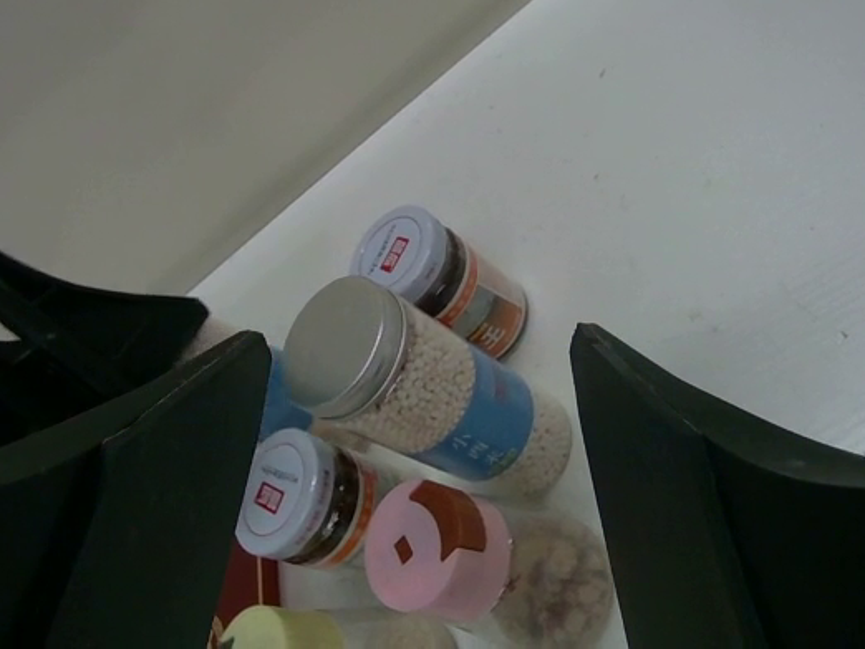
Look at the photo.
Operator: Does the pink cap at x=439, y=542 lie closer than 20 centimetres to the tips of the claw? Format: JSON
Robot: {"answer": true}
